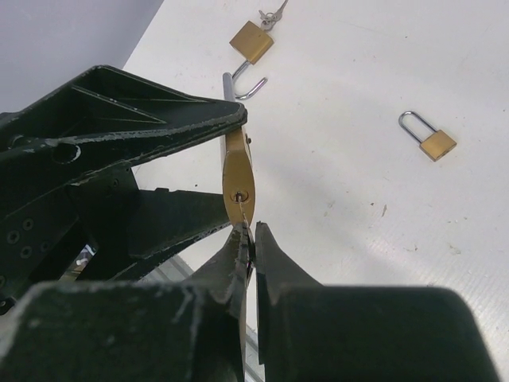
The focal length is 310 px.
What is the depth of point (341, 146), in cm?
42.5
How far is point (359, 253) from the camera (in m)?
0.388
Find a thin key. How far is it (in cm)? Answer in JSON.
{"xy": [269, 19], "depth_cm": 51.7}
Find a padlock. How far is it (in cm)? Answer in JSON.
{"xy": [439, 143], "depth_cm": 36.4}
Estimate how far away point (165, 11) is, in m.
0.649
